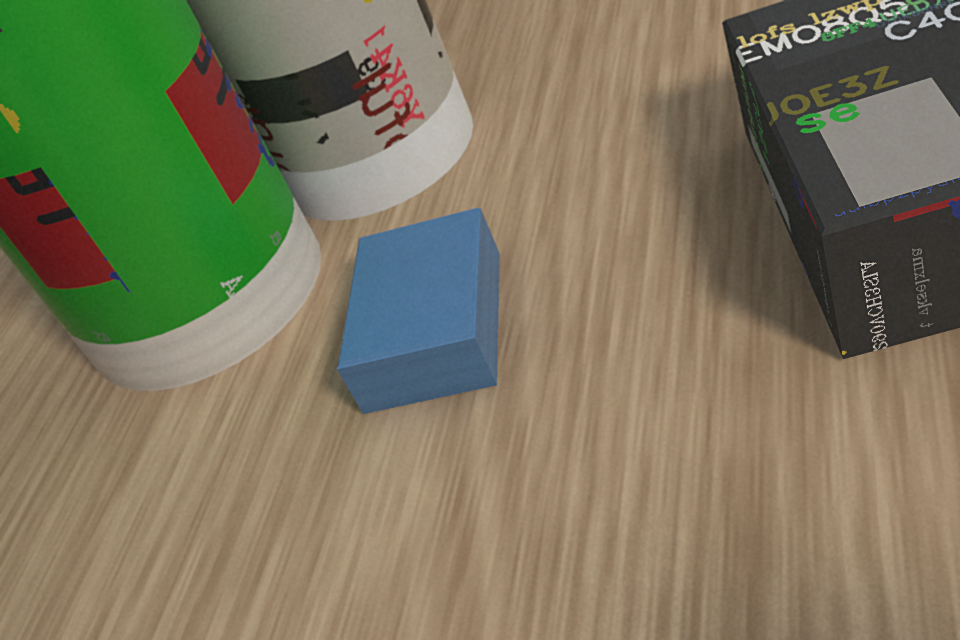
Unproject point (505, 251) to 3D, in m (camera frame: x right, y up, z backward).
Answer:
(0.005, 0.015, -0.247)

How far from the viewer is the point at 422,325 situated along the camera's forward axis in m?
0.21

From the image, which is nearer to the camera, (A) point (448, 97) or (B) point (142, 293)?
(B) point (142, 293)

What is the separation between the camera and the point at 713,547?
0.18 m

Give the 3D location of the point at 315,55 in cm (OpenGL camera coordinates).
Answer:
(-3.5, 5.7, -24.6)

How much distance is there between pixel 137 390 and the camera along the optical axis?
254mm

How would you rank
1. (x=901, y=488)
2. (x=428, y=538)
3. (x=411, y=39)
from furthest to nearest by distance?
(x=411, y=39), (x=428, y=538), (x=901, y=488)

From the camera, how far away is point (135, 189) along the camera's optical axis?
0.721 ft

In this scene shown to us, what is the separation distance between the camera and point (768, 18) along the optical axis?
8.80 inches

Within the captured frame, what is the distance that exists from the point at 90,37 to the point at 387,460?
0.09m

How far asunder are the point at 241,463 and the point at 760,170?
0.12 metres

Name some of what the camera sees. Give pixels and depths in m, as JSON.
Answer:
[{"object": "block", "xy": [422, 313], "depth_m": 0.217}]

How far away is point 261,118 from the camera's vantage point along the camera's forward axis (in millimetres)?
261

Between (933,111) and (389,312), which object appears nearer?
(933,111)

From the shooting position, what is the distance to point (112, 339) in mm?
242

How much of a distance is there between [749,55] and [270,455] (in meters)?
0.12

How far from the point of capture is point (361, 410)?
22.2 cm

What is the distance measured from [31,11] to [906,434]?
0.16m
